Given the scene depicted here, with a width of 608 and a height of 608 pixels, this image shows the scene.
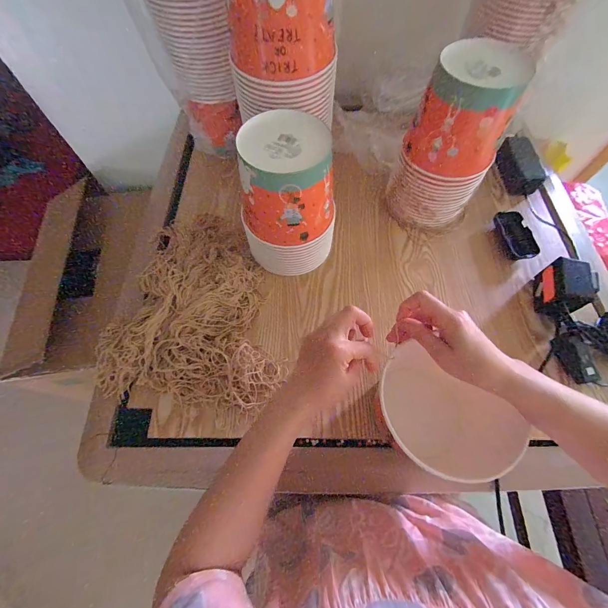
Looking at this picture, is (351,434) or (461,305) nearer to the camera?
(351,434)

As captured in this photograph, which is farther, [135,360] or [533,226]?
[533,226]

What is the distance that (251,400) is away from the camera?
0.439 metres

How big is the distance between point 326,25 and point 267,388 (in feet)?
1.676

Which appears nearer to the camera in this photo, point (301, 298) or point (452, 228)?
point (301, 298)

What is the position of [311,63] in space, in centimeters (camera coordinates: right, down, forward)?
(1.1, -33.7, 40.2)

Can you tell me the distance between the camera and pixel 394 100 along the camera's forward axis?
70.6cm

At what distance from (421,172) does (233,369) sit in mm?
457

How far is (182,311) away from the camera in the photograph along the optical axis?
45.8 cm

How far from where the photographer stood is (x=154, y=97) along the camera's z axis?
0.965 meters

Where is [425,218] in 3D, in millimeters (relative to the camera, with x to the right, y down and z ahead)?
(238, -169, 565)

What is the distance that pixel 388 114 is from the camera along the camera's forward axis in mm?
712

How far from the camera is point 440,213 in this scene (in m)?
0.554

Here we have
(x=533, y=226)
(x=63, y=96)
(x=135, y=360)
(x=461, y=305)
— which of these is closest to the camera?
(x=135, y=360)

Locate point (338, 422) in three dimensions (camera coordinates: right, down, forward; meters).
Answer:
(0.052, 0.181, 0.440)

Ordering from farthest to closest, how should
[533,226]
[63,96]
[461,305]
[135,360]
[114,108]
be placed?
[114,108] → [63,96] → [533,226] → [461,305] → [135,360]

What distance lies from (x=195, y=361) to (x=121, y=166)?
3.114 ft

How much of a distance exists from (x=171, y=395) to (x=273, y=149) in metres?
0.391

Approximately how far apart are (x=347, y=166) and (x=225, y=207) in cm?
28.1

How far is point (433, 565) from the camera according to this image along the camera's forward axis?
283 millimetres

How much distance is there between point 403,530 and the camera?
0.341 metres

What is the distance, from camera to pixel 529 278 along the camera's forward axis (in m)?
0.537

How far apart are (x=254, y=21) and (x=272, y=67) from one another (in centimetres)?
4.9
